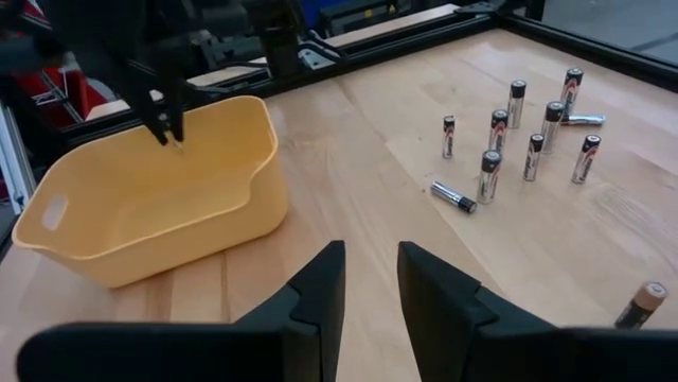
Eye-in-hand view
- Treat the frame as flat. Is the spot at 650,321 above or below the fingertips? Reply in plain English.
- The spot at 650,321 appears below the fingertips in the frame.
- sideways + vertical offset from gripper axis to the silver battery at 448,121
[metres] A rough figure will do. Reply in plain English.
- Go 0.09 meters right and 0.00 meters up.
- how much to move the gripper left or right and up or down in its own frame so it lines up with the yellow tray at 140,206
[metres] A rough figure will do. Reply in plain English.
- Move the gripper 0.23 meters left and 0.09 meters down.
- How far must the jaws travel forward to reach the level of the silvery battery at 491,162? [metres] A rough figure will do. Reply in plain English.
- 0.16 meters from the fingertips.
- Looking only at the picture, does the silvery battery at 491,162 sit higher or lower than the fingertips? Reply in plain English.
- In the picture, the silvery battery at 491,162 appears higher than the fingertips.
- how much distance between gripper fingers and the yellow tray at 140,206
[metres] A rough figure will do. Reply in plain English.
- Close to 0.35 meters.
